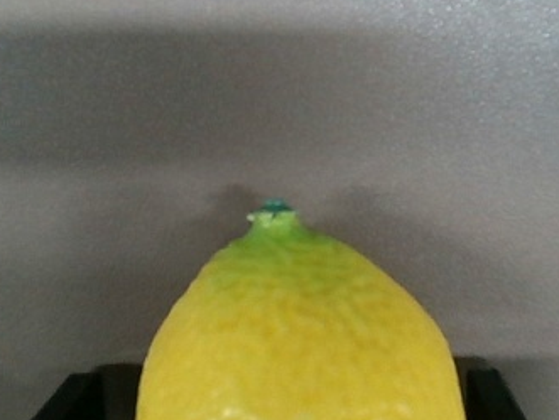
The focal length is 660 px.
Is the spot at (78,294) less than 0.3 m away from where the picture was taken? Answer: Yes.
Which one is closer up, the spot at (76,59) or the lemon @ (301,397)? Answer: The lemon @ (301,397).
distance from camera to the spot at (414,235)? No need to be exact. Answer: About 0.14 m.
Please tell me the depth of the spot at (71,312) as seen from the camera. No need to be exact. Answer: About 0.15 m.
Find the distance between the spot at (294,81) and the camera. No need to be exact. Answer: About 0.14 m.
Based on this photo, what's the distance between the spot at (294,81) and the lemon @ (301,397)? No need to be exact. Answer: About 0.06 m.
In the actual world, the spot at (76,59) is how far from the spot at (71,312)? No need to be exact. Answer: About 0.06 m.
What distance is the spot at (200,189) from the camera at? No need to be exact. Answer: About 0.14 m.
